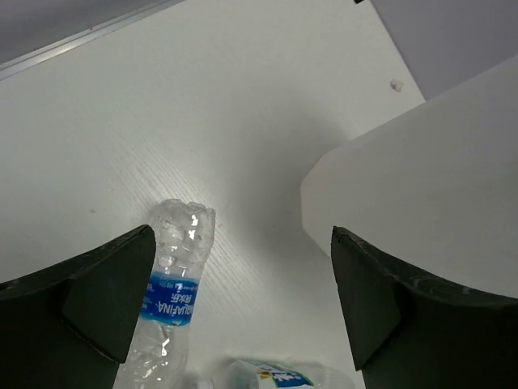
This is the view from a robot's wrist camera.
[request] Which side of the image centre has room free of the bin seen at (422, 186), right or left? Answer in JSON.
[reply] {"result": "left"}
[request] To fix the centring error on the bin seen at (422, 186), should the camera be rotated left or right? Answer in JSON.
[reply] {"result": "right"}
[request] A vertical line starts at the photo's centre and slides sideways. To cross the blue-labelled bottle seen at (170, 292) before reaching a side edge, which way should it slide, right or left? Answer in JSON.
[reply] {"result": "left"}
